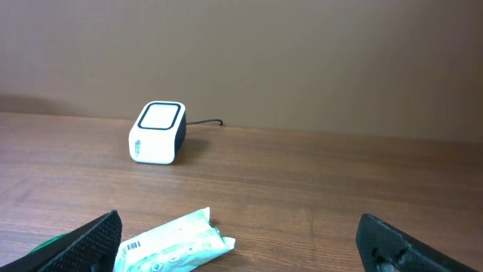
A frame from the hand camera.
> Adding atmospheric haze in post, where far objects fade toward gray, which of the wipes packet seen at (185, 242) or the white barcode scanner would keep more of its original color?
the wipes packet
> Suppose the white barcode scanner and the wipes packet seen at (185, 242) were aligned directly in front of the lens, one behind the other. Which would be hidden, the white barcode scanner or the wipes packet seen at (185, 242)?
the white barcode scanner
